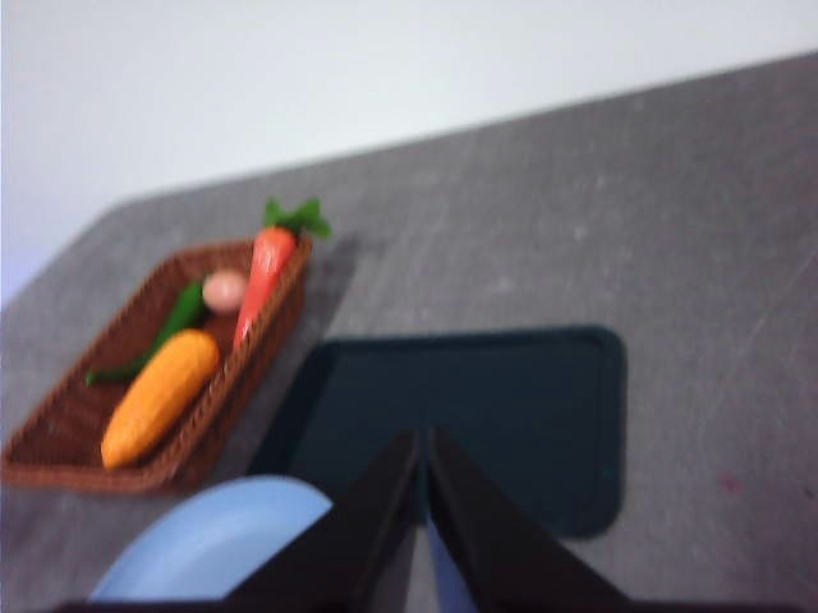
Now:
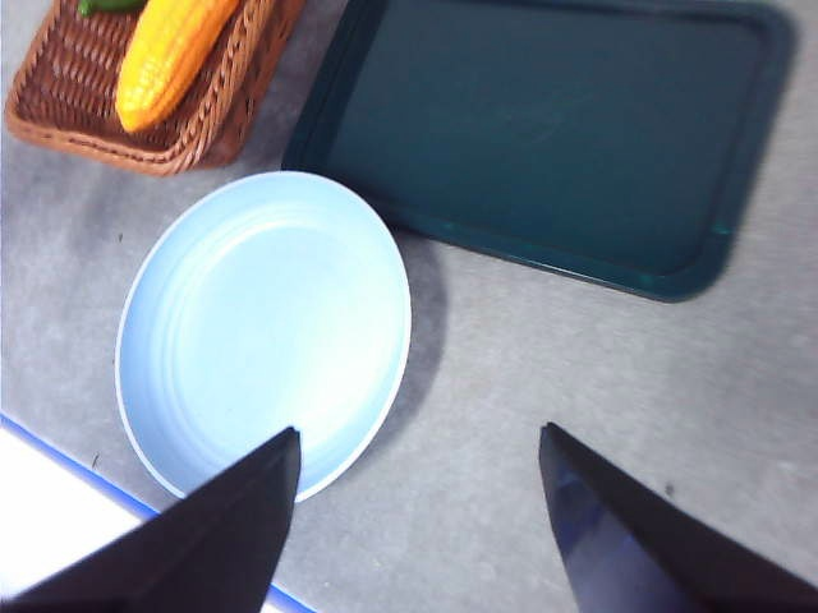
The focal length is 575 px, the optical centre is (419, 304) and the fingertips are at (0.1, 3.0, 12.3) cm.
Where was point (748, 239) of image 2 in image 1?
[631, 479]
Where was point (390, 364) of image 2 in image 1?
out of view
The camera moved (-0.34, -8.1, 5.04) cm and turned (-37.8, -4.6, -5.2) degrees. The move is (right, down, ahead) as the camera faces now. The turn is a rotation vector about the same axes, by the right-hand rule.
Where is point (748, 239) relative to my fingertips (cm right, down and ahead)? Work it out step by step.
In image 1: (631, 479)
Lens distortion: small
Corrected for the turn = (631, 479) rotated by (37.8, 4.6, 5.2) degrees = (690, 107)
Disparity in y = 107 - 239 = -132 px
Pixels from centre = 107 - 304 = -197 px
Depth = (focal length · move down - pixels from centre · move ahead) / disparity = (575 · (-8.1) - (-197) · 5.04) / (-132) = (-4657.5 - (-992.88)) / (-132) = -3664.62 / (-132) = 27.8 cm
Right of the camera = (x - centre x) · depth / focal length = (748 - 419) · 27.8 / 575 = 15.9 cm
Down from the camera = (y - centre y) · depth / focal length = (239 - 304) · 27.8 / 575 = -3.1 cm
Offset = (right, down, depth) - fingertips = (15.9, -3.1, 27.8) - (0.1, 3.0, 12.3) = (15.8, -6.1, 15.5) cm
If I closed now, would that point be between the fingertips? no
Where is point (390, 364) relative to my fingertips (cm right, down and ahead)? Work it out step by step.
In image 1: out of view, so can't triangulate
Depth ≈ 31.5 cm
Right of the camera = (x - centre x) · depth / focal length = (390 - 419) · 31.5 / 575 = -1.6 cm
Down from the camera = (y - centre y) · depth / focal length = (364 - 304) · 31.5 / 575 = 3.3 cm
Offset = (right, down, depth) - fingertips = (-1.6, 3.3, 31.5) - (0.1, 3.0, 12.3) = (-1.7, 0.3, 19.2) cm
If I closed now, would that point be between the fingertips? no
